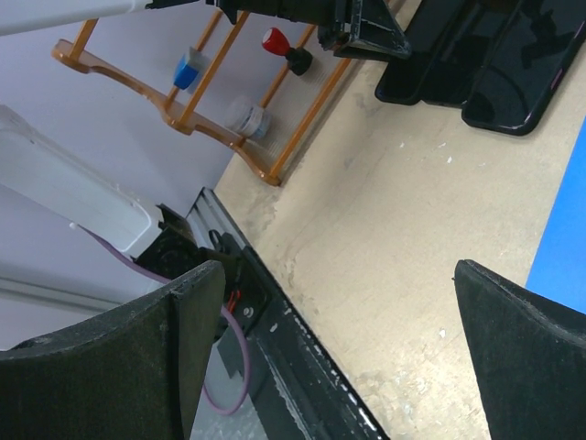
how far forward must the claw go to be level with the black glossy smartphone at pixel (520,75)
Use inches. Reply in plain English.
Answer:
Ignoring sideways offset, the black glossy smartphone at pixel (520,75) is ahead of the fingertips along the gripper's axis by 9.4 inches.
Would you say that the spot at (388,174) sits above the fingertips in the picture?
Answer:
Yes.
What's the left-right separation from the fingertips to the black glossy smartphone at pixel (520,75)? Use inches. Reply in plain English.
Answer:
The side offset from the fingertips to the black glossy smartphone at pixel (520,75) works out to 6.2 inches right.
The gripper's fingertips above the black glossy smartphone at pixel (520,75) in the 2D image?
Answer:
No.
